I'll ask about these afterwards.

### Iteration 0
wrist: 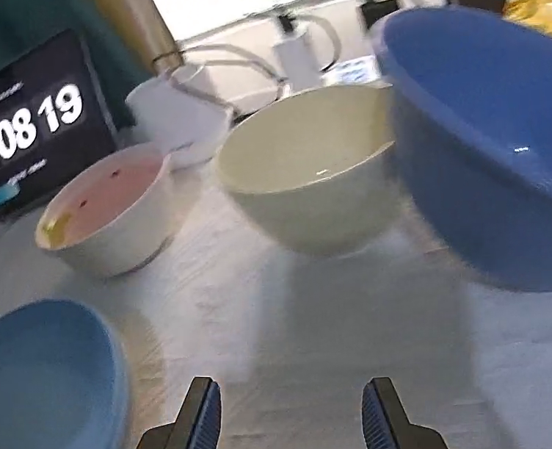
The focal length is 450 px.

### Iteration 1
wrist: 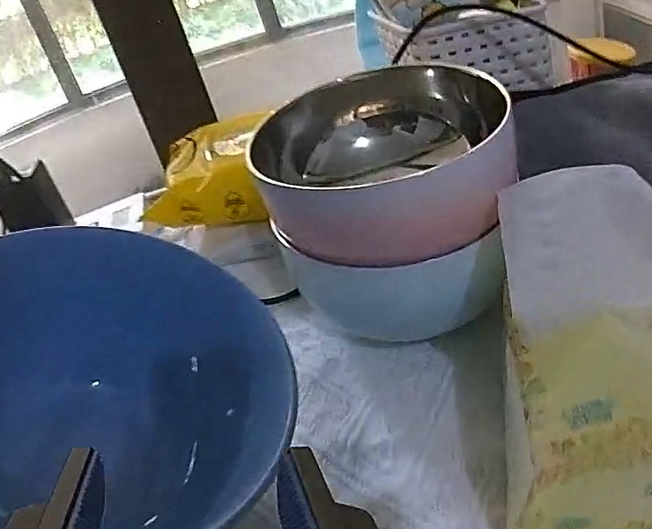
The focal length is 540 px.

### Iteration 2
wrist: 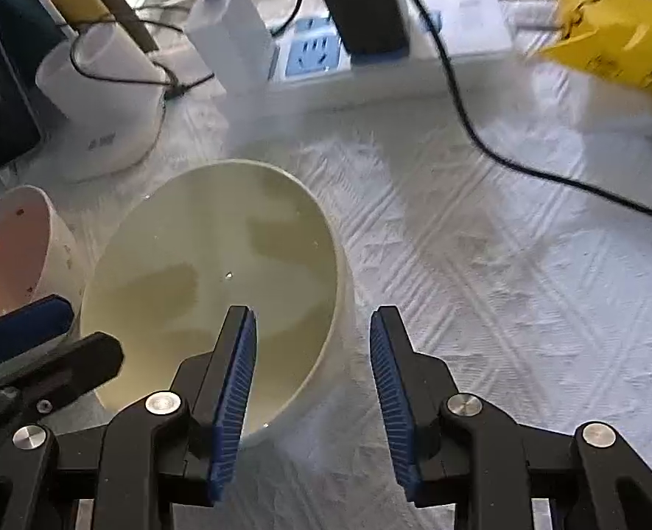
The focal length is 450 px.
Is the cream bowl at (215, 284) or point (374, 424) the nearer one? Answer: Point (374, 424) is nearer the lens.
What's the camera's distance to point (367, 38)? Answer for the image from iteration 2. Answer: Depth: 22.4cm.
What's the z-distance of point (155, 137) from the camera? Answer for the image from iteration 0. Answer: I'd say 45.6cm.
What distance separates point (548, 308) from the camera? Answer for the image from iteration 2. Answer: It's roughly 18.1cm from the lens.
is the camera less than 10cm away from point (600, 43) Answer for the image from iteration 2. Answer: No.
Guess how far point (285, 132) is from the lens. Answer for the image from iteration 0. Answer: About 30.7cm from the camera.
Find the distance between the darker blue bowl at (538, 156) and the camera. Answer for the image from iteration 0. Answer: Maybe 22.0cm.
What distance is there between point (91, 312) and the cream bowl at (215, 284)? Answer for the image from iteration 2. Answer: Straight line: 6.2cm.
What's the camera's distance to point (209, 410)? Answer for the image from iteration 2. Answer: Roughly 8.3cm from the viewpoint.
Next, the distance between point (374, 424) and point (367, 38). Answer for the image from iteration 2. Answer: 19.6cm or so.
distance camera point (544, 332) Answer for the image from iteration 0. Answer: The depth is 17.8cm.
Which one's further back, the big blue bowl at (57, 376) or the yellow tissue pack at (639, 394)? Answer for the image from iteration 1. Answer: The big blue bowl is more distant.
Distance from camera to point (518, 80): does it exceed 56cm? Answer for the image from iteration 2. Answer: No.
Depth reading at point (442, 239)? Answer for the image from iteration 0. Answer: The depth is 18.3cm.
